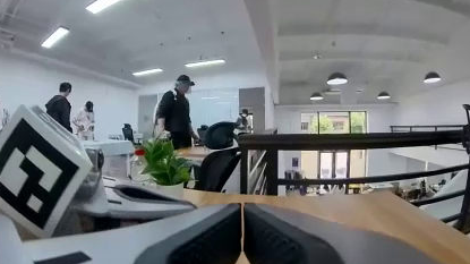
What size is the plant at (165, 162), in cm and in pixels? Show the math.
Real size ≈ 15.9 cm
Edges: (146, 162), (189, 162)
Size in the image = 189 − 146 = 43 px
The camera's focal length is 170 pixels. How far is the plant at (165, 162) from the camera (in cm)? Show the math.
Distance = focal length × real size ÷ size in the image = 170 × 15.9 ÷ 43 = 62.9 cm
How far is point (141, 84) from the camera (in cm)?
654.7
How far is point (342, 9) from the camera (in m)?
3.210
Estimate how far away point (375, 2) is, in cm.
274.0
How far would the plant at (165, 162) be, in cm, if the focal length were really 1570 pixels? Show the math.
Distance = focal length × real size ÷ size in the image = 1570 × 15.9 ÷ 43 = 580.5 cm
